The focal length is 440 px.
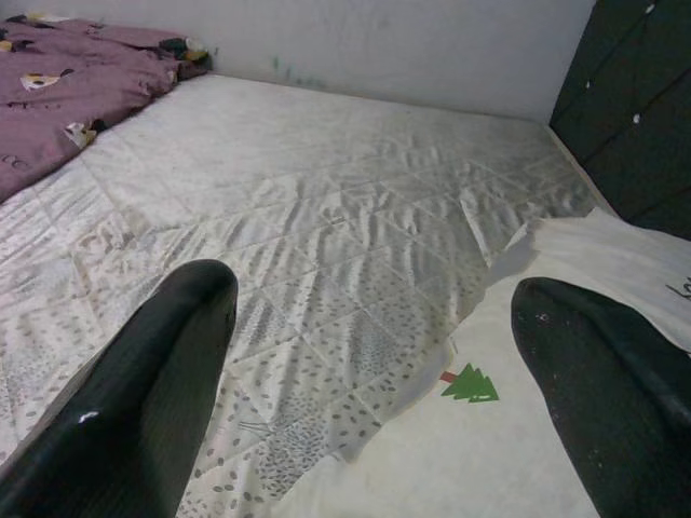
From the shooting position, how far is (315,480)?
387mm

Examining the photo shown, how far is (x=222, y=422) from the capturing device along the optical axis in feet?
1.466

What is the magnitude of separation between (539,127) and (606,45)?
27.0cm

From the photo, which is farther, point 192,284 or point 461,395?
point 461,395

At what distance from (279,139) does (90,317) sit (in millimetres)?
613

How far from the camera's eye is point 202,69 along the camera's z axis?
133.3 cm

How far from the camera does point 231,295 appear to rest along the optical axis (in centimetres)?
9.9

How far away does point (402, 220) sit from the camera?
2.639 feet

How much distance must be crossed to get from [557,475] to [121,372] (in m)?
0.308

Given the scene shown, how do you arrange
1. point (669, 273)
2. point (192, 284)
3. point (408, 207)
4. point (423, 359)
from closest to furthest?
1. point (192, 284)
2. point (669, 273)
3. point (423, 359)
4. point (408, 207)

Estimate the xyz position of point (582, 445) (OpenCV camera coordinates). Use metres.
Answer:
(0.041, 0.033, 0.078)

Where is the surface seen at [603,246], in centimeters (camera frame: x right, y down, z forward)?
(28.8, -1.2, 50.1)

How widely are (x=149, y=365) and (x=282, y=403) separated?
43.5 cm

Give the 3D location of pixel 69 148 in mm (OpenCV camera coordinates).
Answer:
(-535, -210, 849)

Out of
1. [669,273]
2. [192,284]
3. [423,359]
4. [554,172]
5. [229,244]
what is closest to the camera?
[192,284]

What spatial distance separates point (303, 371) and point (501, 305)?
230mm

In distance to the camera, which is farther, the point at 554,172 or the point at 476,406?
the point at 554,172

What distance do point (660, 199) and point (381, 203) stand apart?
0.498 metres

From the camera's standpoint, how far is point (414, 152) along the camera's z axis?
1052 mm

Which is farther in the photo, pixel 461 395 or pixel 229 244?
pixel 229 244

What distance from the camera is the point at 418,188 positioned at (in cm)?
90.9

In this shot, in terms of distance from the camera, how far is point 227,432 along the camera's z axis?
440 millimetres

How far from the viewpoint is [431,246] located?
74.9cm
